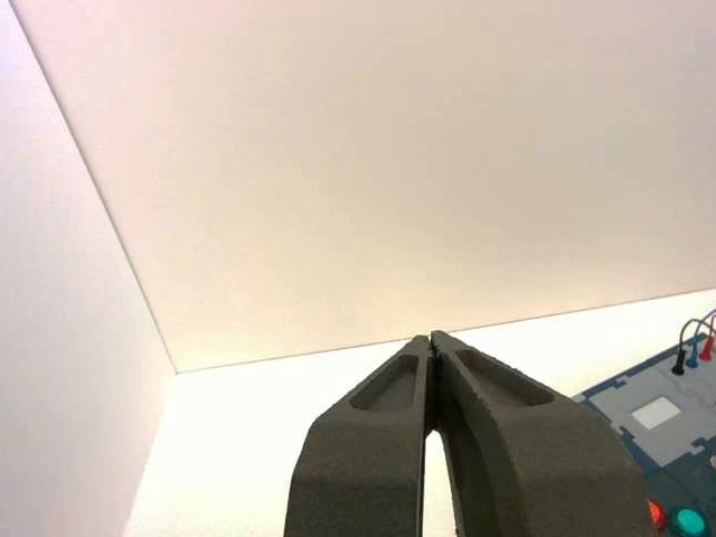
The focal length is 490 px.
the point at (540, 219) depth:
675 mm
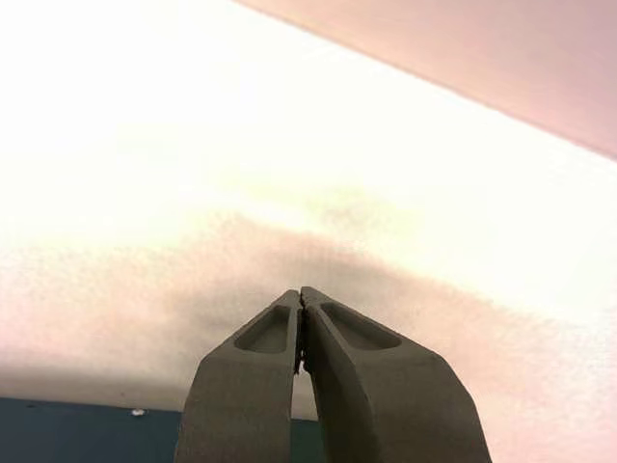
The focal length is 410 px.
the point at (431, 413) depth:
72 mm
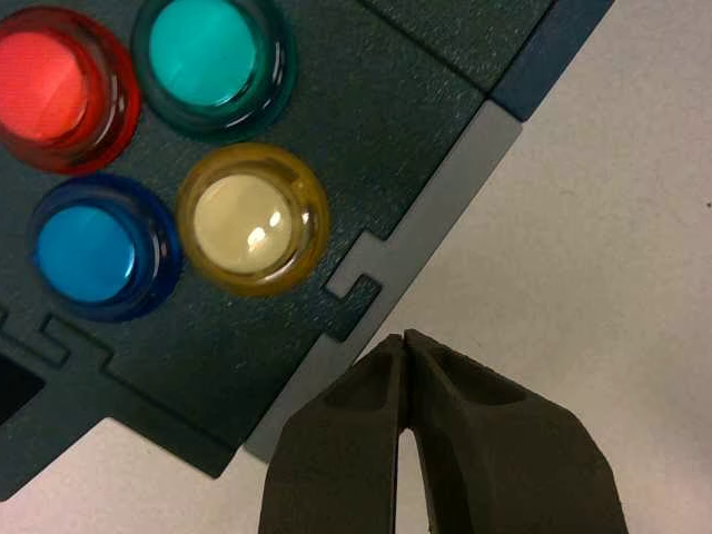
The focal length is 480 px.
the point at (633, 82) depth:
179 mm
